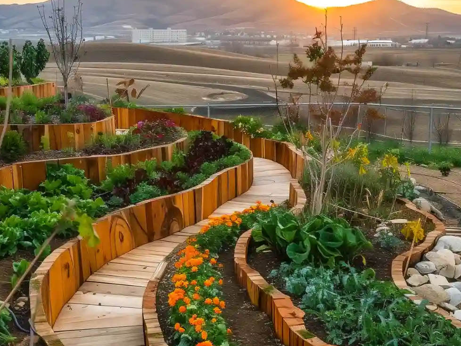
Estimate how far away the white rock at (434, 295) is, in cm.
402.1
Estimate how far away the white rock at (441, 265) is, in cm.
465.6
